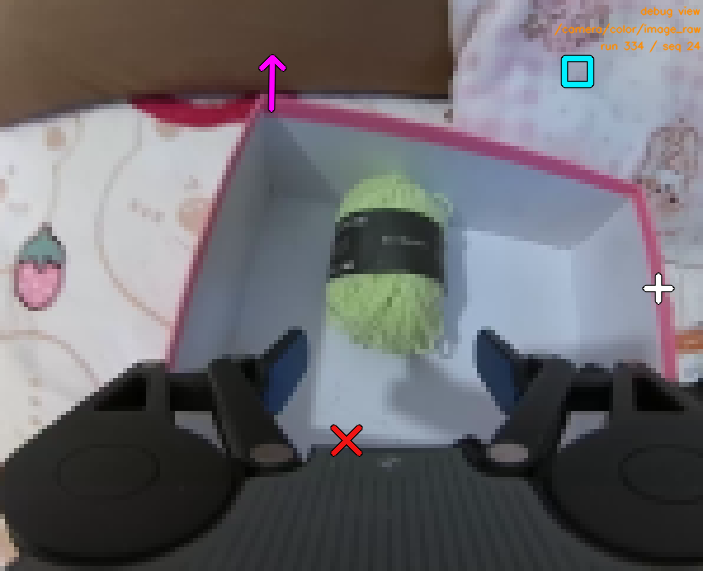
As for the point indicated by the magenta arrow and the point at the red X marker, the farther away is the point indicated by the magenta arrow.
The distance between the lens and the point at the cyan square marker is 9.6 inches.
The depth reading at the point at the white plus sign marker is 8.5 inches.
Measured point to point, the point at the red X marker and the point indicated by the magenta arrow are 12.3 inches apart.
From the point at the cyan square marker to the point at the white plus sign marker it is 6.9 inches.
